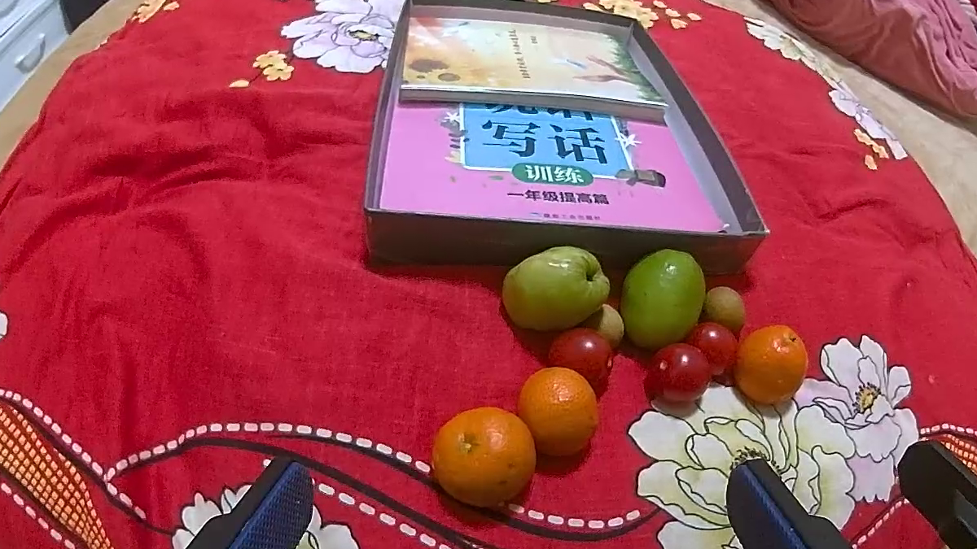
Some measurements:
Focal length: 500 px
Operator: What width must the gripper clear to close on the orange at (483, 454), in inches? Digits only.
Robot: 1.6
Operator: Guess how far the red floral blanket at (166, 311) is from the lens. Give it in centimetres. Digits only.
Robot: 20.8
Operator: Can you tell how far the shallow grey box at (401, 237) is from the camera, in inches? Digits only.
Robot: 9.4
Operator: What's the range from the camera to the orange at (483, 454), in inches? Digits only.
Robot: 7.3
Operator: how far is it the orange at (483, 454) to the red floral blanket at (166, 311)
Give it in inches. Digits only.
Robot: 6.9
